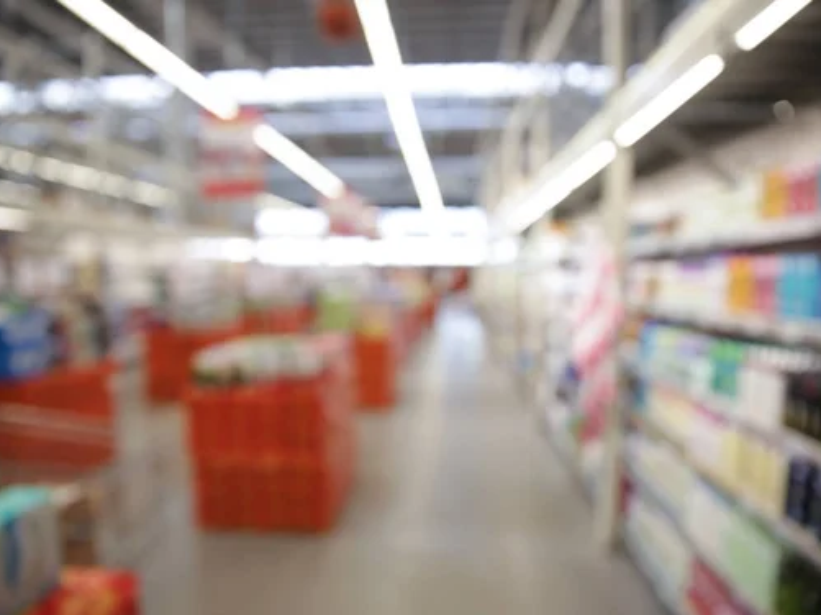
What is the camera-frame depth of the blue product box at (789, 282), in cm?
255.9
